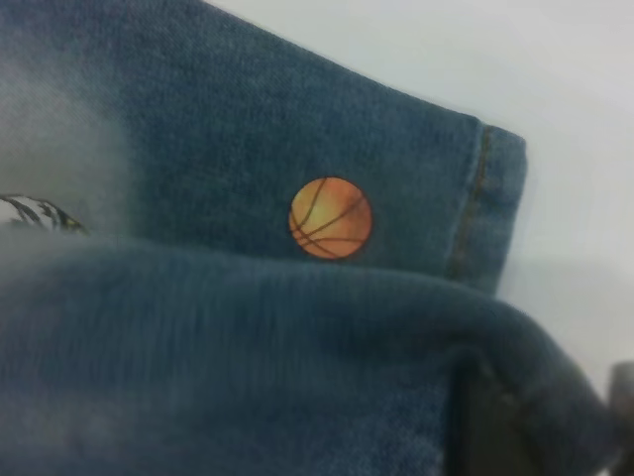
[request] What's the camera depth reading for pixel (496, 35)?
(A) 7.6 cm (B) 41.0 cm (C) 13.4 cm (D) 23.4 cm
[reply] D
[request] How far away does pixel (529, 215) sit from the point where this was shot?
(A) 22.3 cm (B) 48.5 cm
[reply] A
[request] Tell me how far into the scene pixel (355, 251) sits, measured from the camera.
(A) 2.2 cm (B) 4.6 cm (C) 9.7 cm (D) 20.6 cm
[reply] D
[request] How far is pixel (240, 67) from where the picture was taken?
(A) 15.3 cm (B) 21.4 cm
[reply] B
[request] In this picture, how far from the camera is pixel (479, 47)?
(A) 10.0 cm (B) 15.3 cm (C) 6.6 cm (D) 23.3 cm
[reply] D
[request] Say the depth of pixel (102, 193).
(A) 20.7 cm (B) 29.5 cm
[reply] A
